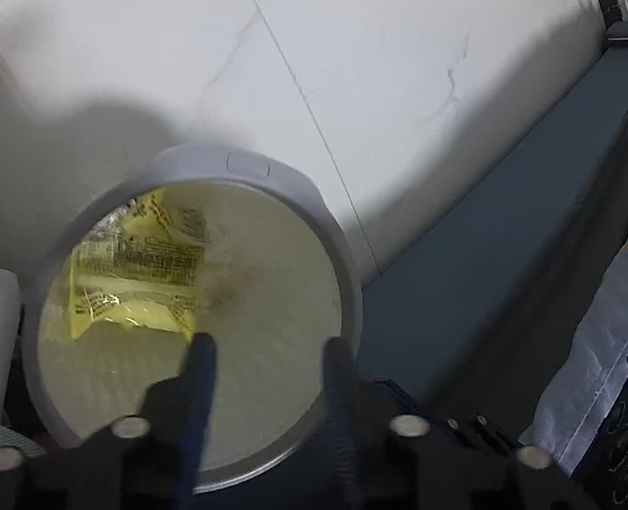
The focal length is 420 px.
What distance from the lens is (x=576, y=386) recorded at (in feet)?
0.91

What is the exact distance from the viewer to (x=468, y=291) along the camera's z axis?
435mm

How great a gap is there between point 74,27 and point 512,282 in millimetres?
514

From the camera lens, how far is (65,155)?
0.35 m

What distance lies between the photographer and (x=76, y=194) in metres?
0.36

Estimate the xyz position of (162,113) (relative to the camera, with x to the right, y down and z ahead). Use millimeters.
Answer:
(-152, -144, 391)

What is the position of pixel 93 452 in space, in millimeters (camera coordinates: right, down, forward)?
(-44, 41, 71)

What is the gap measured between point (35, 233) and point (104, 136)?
0.391 ft

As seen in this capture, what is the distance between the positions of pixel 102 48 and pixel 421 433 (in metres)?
0.42

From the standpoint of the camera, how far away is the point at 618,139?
1.711 ft

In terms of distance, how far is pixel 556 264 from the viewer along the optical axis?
40.2 cm

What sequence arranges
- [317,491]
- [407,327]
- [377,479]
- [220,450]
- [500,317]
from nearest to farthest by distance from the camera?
[377,479], [220,450], [317,491], [500,317], [407,327]

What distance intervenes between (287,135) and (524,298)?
31.8 cm

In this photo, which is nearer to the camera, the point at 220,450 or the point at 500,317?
the point at 220,450

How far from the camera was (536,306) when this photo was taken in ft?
1.22

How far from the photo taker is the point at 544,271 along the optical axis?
0.40 metres

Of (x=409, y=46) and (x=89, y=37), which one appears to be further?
(x=409, y=46)
